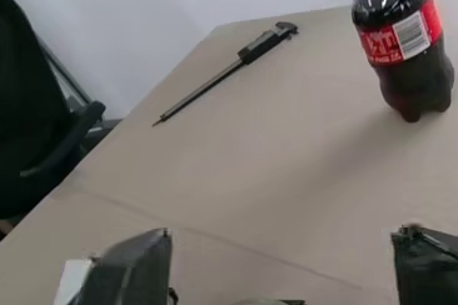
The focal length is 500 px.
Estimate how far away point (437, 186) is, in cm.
36.0
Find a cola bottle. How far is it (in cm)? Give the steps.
Pixel: (396, 19)
Edge pixels: (359, 35), (436, 10)
Span in pixels = sqrt((436 - 359)^2 + (35 - 10)^2) = 81 px
True span: about 5.7 cm
Distance = focal length * true span / span in pixels = 500 * 5.7 / 81 = 35.2 cm
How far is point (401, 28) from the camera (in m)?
0.356
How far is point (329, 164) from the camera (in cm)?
43.8
